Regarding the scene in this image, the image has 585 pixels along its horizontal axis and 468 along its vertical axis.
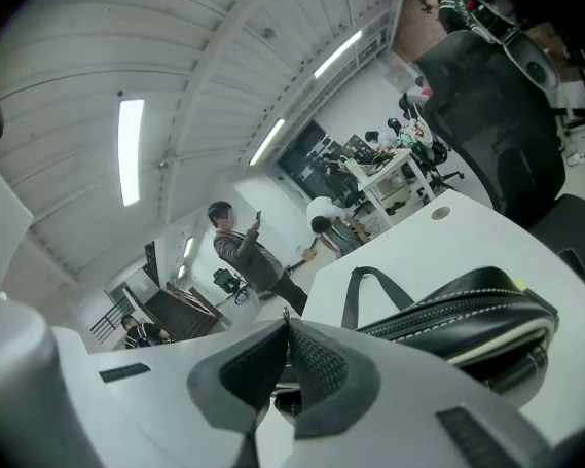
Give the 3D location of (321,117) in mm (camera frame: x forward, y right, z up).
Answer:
(3589, 757, 3067)

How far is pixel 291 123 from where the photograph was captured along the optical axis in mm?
3466

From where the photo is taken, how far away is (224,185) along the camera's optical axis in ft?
10.362

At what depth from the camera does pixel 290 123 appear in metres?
3.458

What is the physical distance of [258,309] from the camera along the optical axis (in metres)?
3.067

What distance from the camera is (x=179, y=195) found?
261.9 cm

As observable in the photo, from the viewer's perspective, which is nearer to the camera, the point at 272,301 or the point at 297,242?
the point at 272,301

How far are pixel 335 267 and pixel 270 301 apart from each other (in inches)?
105.94

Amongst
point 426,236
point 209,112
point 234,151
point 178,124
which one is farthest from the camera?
point 234,151

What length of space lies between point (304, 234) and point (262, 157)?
2.442 meters

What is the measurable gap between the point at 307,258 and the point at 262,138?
9.178 feet

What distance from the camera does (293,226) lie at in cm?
368.4

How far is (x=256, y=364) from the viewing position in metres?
0.072

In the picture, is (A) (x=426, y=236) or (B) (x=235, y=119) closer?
(A) (x=426, y=236)

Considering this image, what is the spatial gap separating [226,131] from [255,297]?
374.0 cm

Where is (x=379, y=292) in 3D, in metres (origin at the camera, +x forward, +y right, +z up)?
(0.334, 0.213, -0.140)

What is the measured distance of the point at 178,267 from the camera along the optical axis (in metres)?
4.426

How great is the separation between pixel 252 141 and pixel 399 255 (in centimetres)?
374.8

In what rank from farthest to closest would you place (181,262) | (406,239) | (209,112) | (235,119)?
1. (181,262)
2. (235,119)
3. (209,112)
4. (406,239)

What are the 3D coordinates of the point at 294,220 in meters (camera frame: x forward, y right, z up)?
(3.846, 0.051, 0.332)

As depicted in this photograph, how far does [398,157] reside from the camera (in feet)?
3.914

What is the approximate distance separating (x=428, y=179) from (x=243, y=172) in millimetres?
3643

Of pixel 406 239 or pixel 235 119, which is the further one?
pixel 235 119
